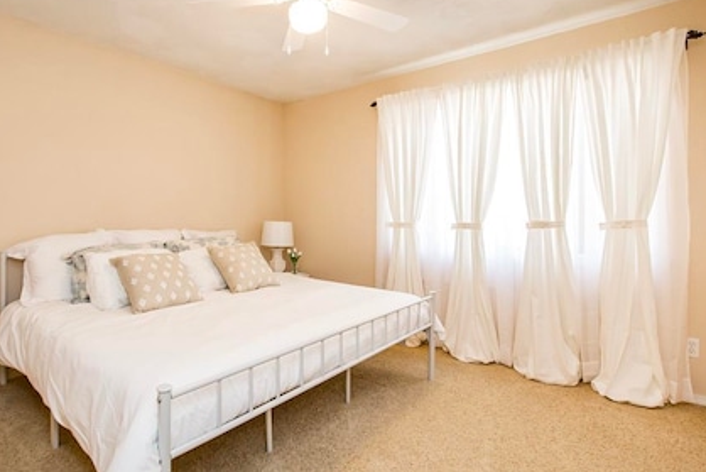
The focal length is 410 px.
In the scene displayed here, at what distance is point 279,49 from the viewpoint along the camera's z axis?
129 inches

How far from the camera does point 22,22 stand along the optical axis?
2.61m

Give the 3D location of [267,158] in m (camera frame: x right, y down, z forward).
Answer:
(-1.04, -0.92, 4.67)

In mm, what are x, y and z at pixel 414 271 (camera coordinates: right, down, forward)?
(525, 318, 3814)

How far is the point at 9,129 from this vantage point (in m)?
2.57

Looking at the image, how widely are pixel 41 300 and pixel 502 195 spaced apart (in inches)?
136

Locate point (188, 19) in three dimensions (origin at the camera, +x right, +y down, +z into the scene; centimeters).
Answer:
(-118, -153, 272)

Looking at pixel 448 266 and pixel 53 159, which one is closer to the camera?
pixel 53 159

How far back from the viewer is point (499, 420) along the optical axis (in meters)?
2.55

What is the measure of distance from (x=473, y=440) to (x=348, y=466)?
73cm

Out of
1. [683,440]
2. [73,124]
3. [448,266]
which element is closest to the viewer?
[683,440]

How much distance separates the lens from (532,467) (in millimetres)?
2095

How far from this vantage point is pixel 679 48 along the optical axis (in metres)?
2.77

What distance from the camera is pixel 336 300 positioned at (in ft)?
9.09

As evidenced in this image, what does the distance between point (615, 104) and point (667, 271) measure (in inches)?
45.2

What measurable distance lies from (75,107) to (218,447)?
2.70 m

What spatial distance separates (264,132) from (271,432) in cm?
342

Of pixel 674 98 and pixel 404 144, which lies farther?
pixel 404 144

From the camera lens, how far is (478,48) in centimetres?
346

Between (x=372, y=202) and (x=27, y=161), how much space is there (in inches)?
117

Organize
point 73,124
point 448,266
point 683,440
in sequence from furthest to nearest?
point 448,266 → point 73,124 → point 683,440

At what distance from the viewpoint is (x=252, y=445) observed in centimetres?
211

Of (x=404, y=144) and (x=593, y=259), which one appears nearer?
(x=593, y=259)
